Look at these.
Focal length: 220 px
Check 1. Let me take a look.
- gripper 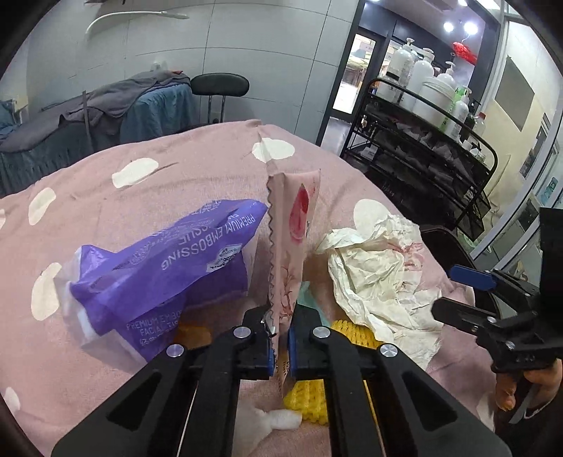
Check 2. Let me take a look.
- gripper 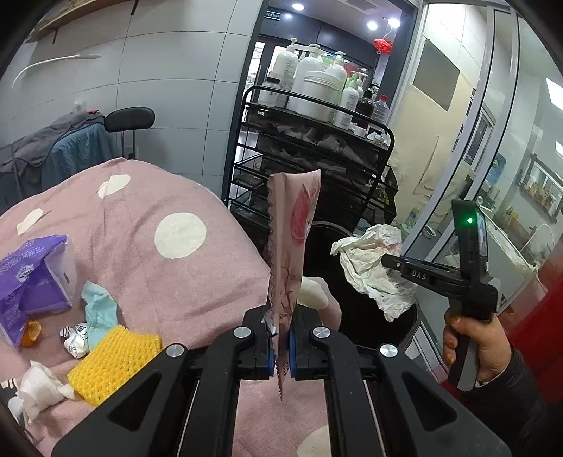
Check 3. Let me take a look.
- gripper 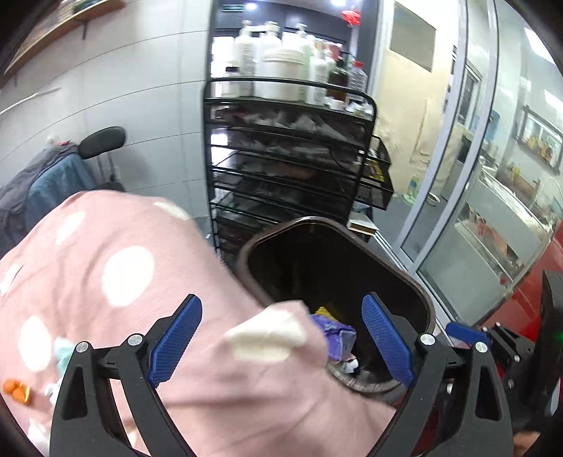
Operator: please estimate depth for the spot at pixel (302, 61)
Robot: 43.4cm.
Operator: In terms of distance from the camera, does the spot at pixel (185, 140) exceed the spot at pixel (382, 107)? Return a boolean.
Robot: False
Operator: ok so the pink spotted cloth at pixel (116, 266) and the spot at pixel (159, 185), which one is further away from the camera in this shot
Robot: The spot at pixel (159, 185).
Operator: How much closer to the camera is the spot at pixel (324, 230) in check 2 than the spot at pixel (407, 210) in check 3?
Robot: 125.5cm.
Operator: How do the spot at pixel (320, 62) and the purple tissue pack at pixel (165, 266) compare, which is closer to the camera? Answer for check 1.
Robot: The purple tissue pack at pixel (165, 266).
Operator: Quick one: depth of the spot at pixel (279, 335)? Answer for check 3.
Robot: 16.5cm.
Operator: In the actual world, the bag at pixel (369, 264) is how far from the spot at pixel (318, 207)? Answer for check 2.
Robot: 44.6cm.
